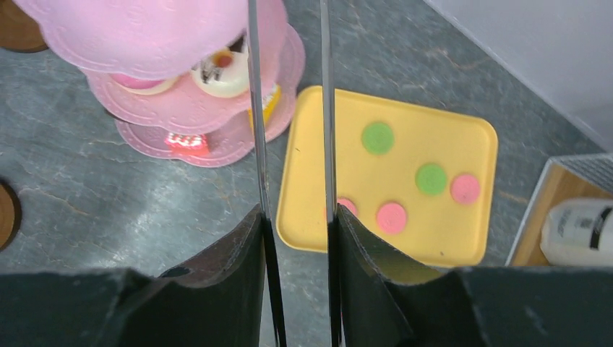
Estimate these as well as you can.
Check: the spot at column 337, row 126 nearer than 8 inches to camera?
No
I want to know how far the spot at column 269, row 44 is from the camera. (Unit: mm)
The camera is 301 millimetres from the spot at column 269, row 44.
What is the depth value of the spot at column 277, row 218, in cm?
40.8 centimetres or so.
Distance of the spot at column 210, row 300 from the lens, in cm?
The camera is 5.5 centimetres from the spot at column 210, row 300.
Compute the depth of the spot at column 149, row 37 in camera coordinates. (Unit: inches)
Looks like 8.2 inches.
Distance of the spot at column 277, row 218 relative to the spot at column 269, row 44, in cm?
Close to 21.3 centimetres.
